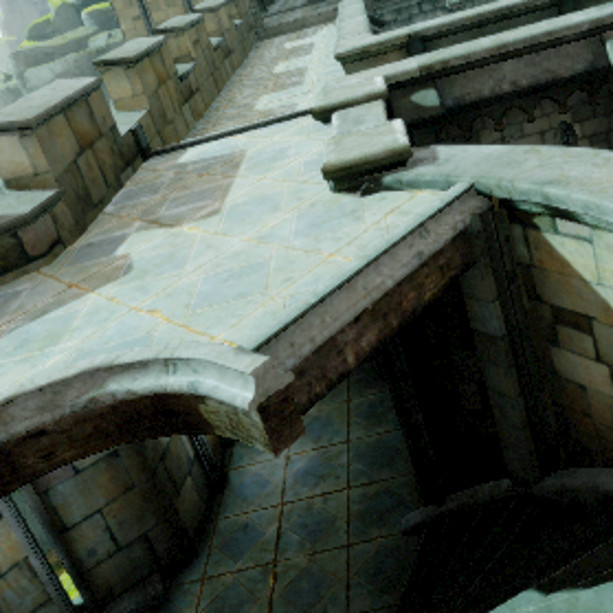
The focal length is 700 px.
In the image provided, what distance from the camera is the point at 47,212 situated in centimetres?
795

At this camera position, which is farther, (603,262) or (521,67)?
(521,67)

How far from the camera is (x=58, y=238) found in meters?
8.10

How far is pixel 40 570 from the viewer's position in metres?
8.99

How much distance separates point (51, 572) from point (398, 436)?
4.69 meters

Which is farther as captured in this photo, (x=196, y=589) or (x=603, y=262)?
(x=196, y=589)

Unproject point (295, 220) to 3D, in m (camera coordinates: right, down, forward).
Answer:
(-0.09, -0.88, 6.87)

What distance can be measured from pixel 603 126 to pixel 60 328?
29.3 ft

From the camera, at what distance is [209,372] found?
5099mm

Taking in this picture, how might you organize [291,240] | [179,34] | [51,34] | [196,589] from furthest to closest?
[51,34] → [179,34] → [196,589] → [291,240]

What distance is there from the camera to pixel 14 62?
39860 mm

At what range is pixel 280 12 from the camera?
27.6 meters

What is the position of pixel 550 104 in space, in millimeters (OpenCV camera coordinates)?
(3990, -3324, 10787)

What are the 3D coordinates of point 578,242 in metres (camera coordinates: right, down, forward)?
(2.27, -0.55, 5.65)

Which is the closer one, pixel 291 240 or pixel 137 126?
pixel 291 240

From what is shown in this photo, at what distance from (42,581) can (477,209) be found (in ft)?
21.7

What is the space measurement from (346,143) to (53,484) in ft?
16.8

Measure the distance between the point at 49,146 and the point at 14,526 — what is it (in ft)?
13.9

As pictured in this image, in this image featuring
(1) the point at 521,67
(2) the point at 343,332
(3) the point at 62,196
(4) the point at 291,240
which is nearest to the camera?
(2) the point at 343,332

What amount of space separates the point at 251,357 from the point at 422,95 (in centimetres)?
689

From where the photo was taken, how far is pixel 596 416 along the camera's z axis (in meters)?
6.68

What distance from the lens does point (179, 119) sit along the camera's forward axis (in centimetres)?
1295

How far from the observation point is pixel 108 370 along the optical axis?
5432mm
